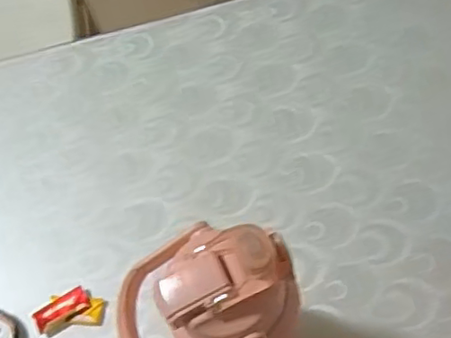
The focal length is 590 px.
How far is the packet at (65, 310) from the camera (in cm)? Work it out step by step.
Opposite edges: (34, 324), (89, 292)
True size ≈ 6.4 cm
Size in the image = √((89 - 34)² + (324 - 292)²) = 64 px
Distance = focal length × true size / size in the image = 590 × 6.4 / 64 = 59.0 cm
